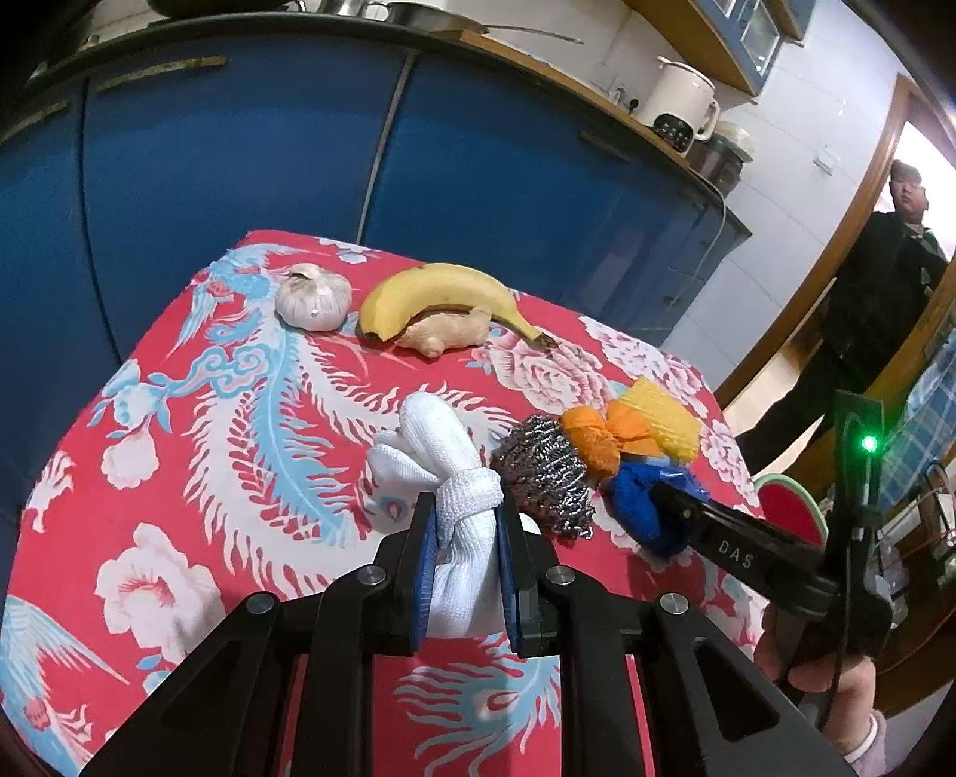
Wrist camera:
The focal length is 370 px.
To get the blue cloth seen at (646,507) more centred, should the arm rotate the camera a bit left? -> no
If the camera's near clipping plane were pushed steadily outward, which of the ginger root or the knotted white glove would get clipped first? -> the knotted white glove
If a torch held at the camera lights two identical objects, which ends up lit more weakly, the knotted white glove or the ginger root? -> the ginger root
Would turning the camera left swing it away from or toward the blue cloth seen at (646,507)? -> away from
